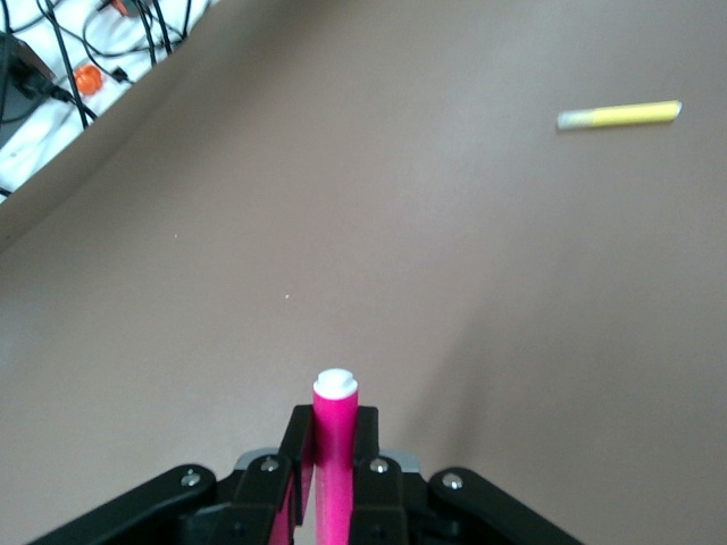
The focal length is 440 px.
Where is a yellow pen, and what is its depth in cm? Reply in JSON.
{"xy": [654, 112], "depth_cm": 47.5}
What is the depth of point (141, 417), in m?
0.387
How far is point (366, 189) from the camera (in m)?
0.458
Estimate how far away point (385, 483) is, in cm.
11.1
